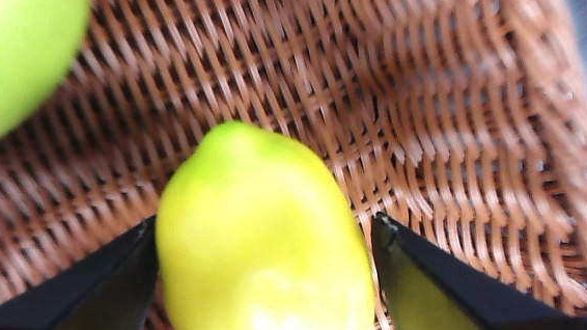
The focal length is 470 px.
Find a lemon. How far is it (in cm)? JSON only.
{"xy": [260, 259], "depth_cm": 10.7}
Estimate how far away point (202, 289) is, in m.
0.108
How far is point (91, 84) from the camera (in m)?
0.151
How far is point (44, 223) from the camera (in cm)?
15.4
